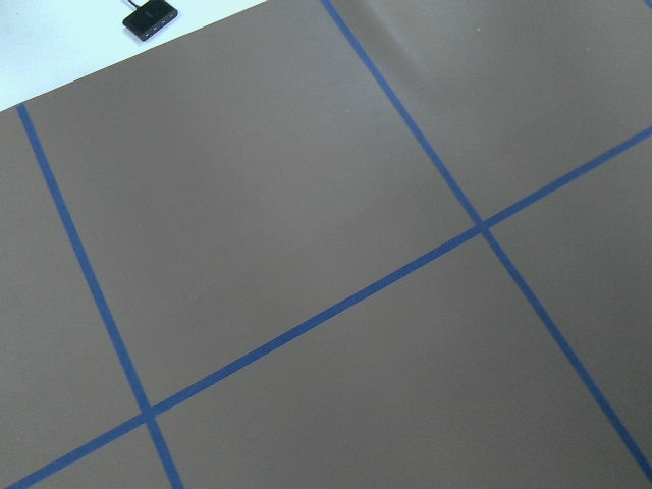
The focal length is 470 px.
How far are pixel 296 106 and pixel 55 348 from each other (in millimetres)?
374

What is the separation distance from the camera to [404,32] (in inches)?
24.01

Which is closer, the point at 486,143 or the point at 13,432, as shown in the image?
the point at 13,432

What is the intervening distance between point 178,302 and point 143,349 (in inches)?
2.30

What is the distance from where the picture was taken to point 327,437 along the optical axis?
46.1cm

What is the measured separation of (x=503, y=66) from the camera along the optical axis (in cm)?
60.0

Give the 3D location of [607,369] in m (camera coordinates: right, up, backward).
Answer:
(0.293, -0.128, -0.490)

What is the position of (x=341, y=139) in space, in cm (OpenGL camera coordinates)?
(1.9, 12.7, -56.0)

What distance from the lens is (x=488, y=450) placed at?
457 mm

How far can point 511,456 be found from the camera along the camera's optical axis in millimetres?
460

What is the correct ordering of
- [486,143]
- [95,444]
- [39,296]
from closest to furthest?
[95,444], [39,296], [486,143]

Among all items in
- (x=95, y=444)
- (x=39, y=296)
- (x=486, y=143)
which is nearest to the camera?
(x=95, y=444)

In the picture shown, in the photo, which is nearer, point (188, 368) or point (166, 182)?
point (188, 368)

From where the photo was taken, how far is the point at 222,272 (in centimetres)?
50.7

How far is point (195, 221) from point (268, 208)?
8.2cm

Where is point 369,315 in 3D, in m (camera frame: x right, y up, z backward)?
(0.046, -0.073, -0.499)

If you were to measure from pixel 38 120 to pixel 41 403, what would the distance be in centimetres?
32.1

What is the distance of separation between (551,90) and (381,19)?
0.767ft

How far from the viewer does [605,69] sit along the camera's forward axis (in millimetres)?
605

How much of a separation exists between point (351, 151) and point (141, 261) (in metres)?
0.267

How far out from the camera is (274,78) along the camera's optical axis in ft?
1.908

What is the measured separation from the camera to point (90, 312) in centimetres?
48.9

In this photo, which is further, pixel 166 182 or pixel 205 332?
pixel 166 182
